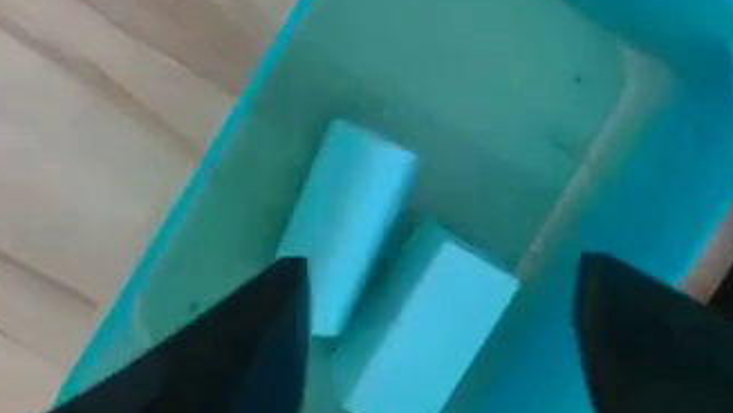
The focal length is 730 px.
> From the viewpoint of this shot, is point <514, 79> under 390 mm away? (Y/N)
Y
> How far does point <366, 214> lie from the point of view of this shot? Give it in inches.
It's about 8.6 in away.
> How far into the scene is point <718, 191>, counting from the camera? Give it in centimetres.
Its depth is about 21.9 cm.
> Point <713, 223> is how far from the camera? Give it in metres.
About 0.217 m from the camera.
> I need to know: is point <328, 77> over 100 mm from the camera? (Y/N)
Y
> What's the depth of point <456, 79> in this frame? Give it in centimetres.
The depth is 24.7 cm.
